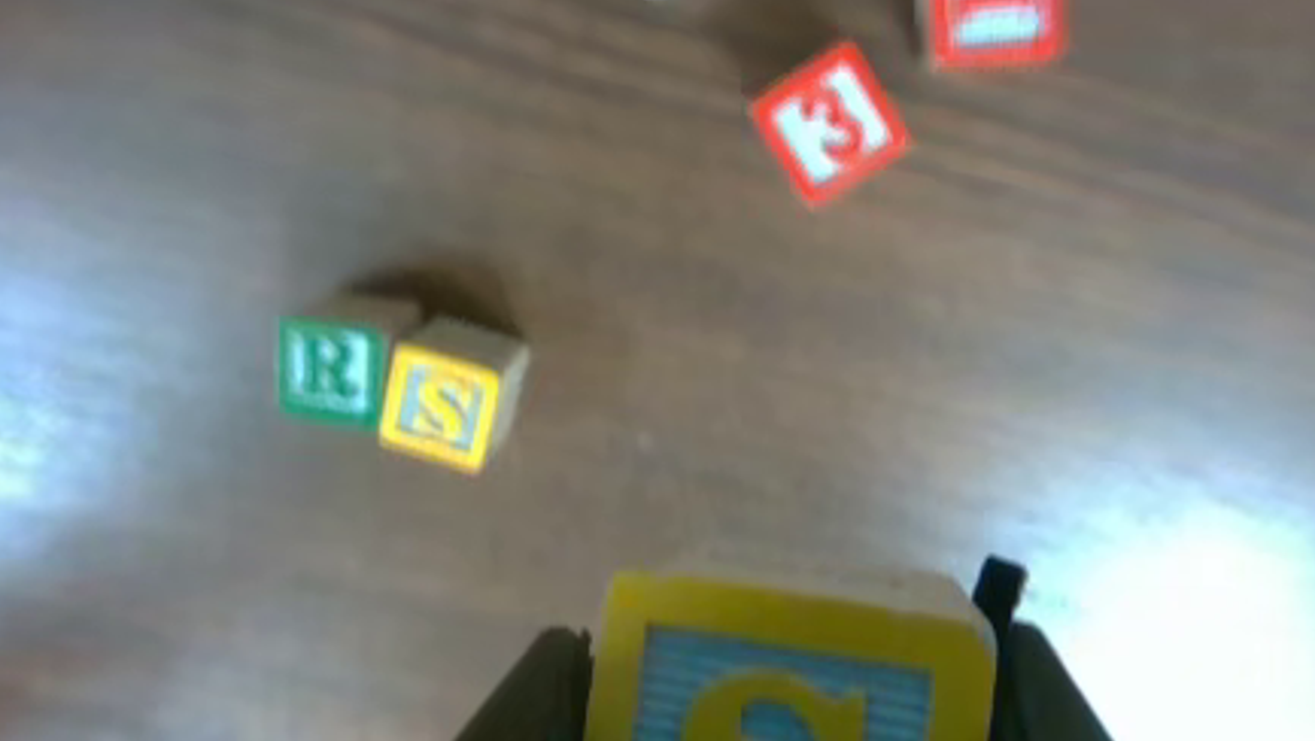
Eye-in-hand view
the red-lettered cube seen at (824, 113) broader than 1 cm yes
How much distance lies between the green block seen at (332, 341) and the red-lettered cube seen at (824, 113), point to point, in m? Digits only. 0.150
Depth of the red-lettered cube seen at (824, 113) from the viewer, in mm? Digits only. 250
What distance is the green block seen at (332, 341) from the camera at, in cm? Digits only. 27.6
